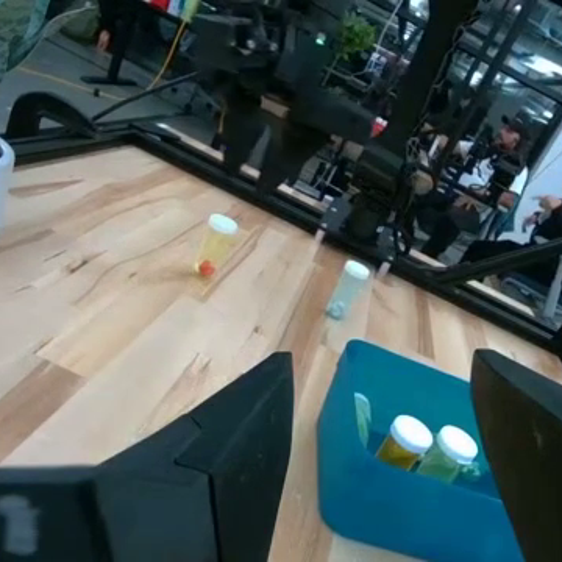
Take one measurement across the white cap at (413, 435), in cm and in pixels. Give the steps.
Real size ≈ 2.7 cm
Endpoints: (396, 418), (427, 449)
Size in the image = √((427 − 396)² + (449 − 418)²) = 44 px
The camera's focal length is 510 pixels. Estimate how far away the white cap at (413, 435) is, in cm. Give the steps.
Depth = focal length × real size ÷ size in the image = 510 × 2.7 ÷ 44 = 31.3 cm
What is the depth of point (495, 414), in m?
0.09
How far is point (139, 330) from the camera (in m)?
0.39
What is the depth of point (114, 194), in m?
0.58
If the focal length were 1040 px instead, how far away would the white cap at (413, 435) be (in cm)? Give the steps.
Depth = focal length × real size ÷ size in the image = 1040 × 2.7 ÷ 44 = 63.8 cm
